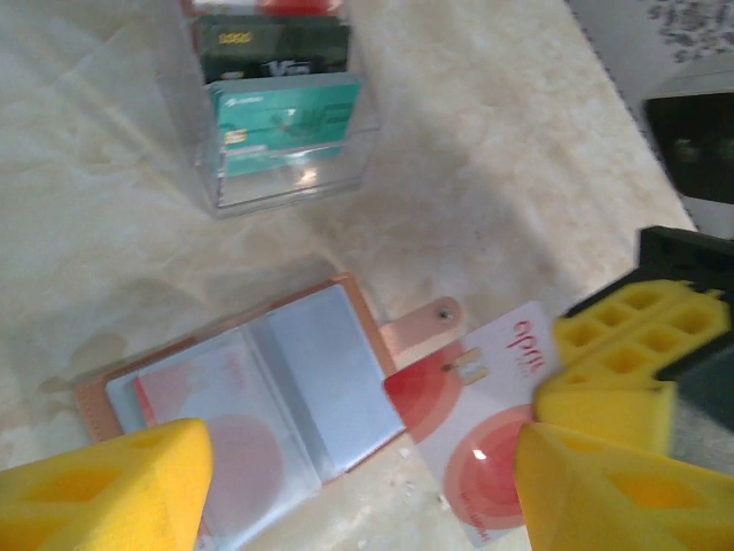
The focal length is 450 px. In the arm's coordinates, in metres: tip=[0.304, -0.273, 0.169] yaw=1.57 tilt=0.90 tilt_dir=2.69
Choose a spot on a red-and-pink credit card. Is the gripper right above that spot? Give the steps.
Red-and-pink credit card: at (462, 401)
Spot straight below the gripper: (209, 435)
Gap right in the image ≈ 0.050 m
Gap up in the image ≈ 0.011 m
Image right, in the arm's axes = (cos(yaw), sin(yaw)) = (cos(1.57), sin(1.57)) = (0.001, 1.000)
Image up, in the arm's axes = (-sin(yaw), cos(yaw)) = (-1.000, 0.001)
Move = gap right × image right + gap up × image up = 0.050 × (0.001, 1.000) + 0.011 × (-1.000, 0.001) = (-0.011, 0.050) m
Target = tip + move = (0.304, -0.273) + (-0.011, 0.050) = (0.293, -0.223) m
Distance to move = √((-0.011)² + 0.050²) = 0.051 m
Lined up (within 0.02 m)? 0.051 ≥ 0.02, so no
